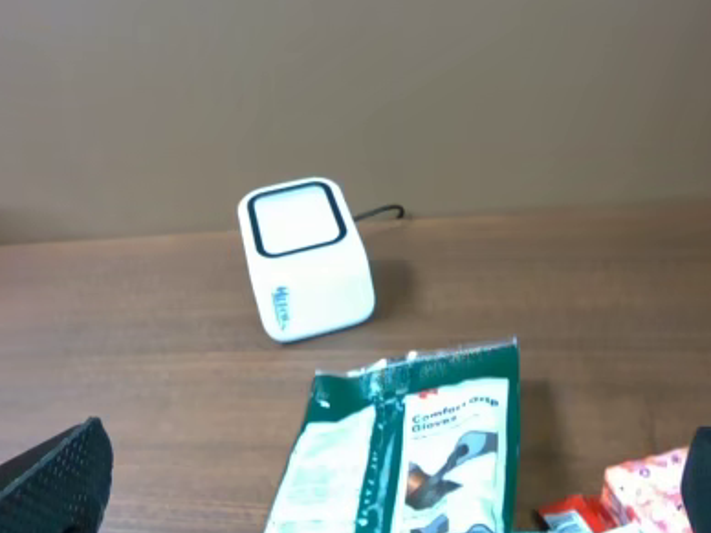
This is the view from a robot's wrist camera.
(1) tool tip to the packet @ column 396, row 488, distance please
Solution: 21.6 cm.
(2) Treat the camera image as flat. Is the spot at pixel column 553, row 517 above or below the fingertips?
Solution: Below.
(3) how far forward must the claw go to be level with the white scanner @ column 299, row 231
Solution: 36.2 cm.
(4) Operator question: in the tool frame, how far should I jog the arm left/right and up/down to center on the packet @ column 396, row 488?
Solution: 0.1 cm left; 16.3 cm down.
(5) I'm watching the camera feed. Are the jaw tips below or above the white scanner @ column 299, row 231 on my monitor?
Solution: Below.
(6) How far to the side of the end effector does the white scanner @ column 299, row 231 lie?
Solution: 8.1 cm left.
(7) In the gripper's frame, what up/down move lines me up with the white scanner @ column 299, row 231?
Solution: 12.2 cm down.
